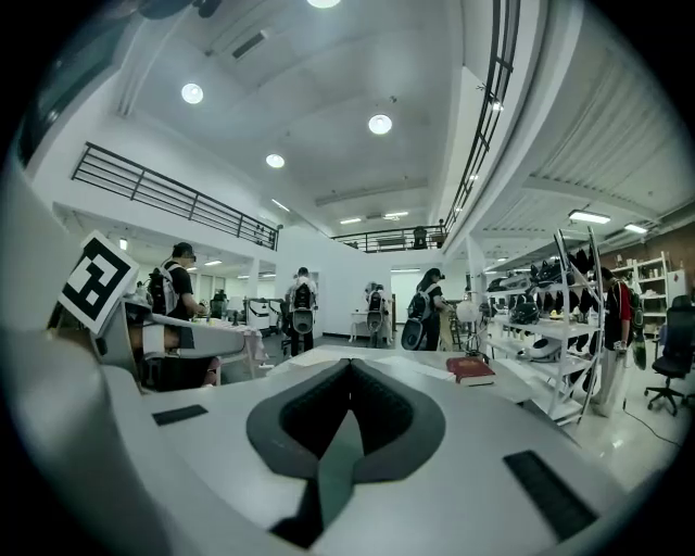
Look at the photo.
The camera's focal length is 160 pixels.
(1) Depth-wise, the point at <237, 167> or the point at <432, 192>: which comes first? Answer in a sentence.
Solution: The point at <237, 167> is in front.
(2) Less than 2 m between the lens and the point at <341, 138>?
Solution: No.
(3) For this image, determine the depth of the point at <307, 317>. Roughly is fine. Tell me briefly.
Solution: Estimated at 2.5 m.
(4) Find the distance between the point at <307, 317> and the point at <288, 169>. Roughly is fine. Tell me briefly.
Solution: About 5.8 m apart.
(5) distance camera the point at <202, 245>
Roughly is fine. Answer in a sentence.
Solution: The camera is 3.2 m from the point at <202, 245>.
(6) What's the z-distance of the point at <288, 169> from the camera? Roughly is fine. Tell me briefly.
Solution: 5.3 m or so.
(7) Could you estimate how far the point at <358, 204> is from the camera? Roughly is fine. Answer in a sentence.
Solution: The camera is 7.9 m from the point at <358, 204>.
